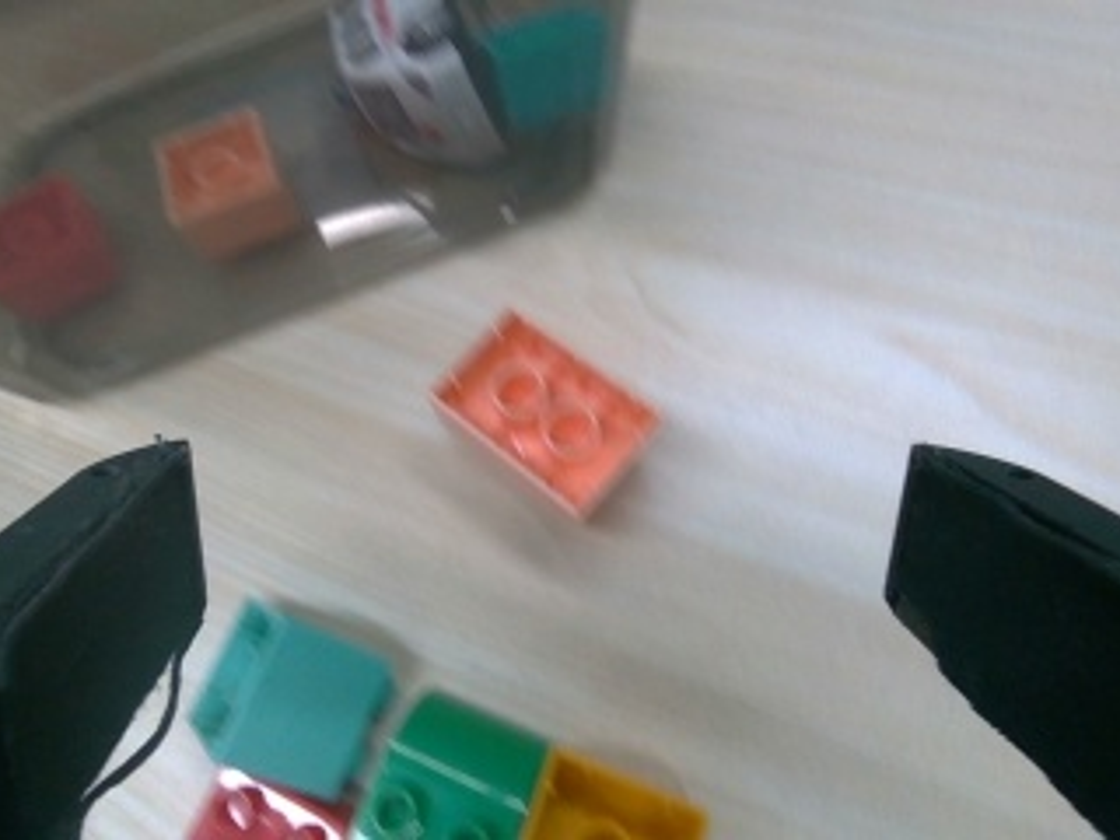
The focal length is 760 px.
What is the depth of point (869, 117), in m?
0.22
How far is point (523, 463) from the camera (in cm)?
17.9
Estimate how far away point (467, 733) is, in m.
0.16
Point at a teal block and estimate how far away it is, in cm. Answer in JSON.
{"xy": [299, 691], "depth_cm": 16.2}
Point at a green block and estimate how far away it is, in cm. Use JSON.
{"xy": [453, 792], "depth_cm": 15.5}
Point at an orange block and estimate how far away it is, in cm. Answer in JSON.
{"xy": [533, 404], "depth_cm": 18.2}
